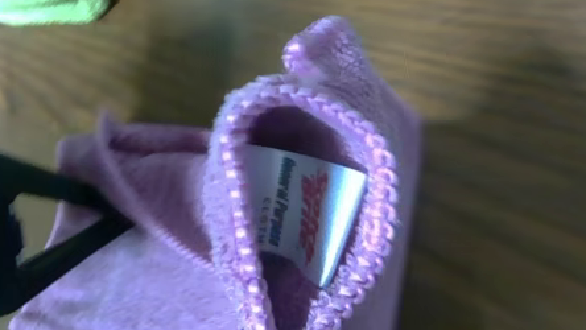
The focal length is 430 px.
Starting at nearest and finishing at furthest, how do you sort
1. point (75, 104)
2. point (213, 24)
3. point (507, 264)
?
1. point (507, 264)
2. point (213, 24)
3. point (75, 104)

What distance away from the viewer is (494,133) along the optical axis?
0.165 meters

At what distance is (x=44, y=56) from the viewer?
1.012 ft

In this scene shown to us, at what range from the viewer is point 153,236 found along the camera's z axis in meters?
0.207

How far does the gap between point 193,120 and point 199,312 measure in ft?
0.329

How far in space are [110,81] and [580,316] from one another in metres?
0.265

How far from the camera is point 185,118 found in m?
0.232

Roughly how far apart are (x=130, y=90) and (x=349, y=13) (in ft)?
0.451

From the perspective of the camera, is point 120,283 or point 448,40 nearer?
point 448,40

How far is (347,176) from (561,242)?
0.102 metres

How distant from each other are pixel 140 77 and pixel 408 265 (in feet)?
0.620

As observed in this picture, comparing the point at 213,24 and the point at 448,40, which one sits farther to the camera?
the point at 213,24

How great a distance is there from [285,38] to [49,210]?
0.178 m

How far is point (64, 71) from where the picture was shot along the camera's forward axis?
29.3 cm

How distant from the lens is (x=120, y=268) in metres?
0.210

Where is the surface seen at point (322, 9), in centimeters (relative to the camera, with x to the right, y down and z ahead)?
(1.4, -7.6, 21.5)

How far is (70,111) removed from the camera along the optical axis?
0.276m

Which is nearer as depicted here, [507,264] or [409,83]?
[507,264]

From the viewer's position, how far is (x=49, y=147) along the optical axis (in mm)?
275

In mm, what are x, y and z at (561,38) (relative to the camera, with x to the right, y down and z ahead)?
(100, -47, 166)

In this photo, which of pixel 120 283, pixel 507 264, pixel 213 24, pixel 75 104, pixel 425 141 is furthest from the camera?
pixel 75 104

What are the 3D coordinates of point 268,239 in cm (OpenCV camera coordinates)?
(-0.5, 1.5, 8.7)

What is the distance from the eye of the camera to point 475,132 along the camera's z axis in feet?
0.552
